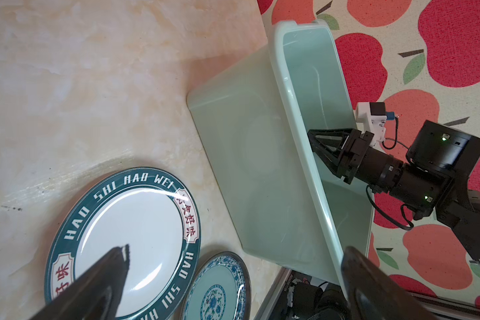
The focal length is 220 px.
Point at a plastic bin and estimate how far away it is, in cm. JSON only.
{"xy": [301, 215], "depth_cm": 29.4}
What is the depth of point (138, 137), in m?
0.302
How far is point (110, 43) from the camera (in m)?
0.294
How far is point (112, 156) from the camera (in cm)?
27.5
